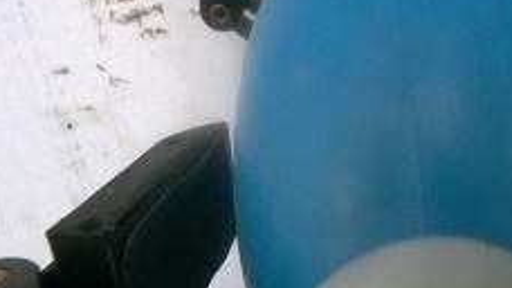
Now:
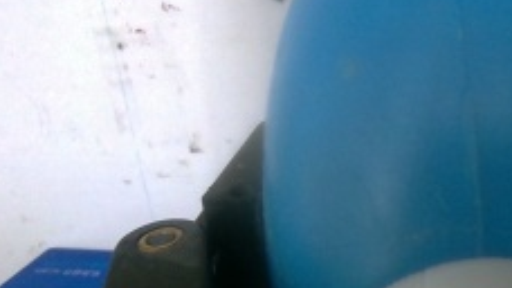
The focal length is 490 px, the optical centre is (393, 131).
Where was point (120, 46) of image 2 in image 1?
[69, 126]
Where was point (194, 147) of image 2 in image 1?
hidden
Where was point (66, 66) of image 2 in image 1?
[15, 152]
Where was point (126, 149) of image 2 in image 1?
hidden
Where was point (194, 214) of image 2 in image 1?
out of view
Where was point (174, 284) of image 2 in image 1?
on the gripper
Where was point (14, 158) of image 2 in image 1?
out of view
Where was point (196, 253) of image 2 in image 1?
on the gripper
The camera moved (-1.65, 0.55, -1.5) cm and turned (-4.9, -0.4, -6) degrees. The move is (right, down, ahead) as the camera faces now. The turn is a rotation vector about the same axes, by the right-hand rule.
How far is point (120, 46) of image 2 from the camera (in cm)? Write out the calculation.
Same point in image 1: (69, 126)
Lens distortion: small
Corrected for the turn = (69, 126) rotated by (4.9, 0.4, 6) degrees = (76, 50)
Disparity in x = 76 - 120 = -44 px
Pixels from centre = 76 - 393 = -317 px
Depth = (focal length × move right - pixels from centre × move ahead) / disparity = (490 × (-1.65) - (-317) × (-1.5)) / (-44) = (-808.5 - 475.5) / (-44) = -1284 / (-44) = 29.2 cm
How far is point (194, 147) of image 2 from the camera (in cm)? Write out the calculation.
Same point in image 1: hidden, so can't triangulate
Estimated depth ≈ 31.6 cm
